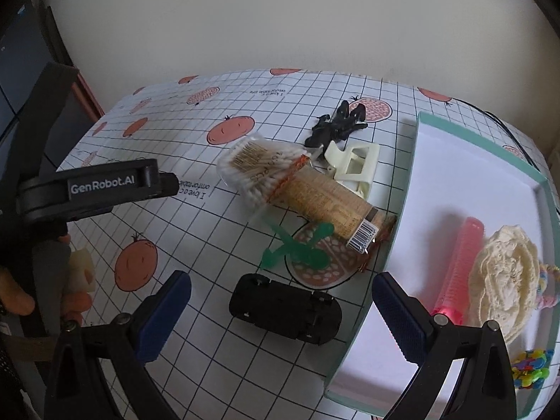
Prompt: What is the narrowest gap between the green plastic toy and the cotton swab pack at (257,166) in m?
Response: 0.024

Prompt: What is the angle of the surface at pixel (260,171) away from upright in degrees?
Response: 78

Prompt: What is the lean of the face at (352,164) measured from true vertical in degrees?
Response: 79

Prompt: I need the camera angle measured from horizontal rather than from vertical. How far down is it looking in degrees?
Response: 56

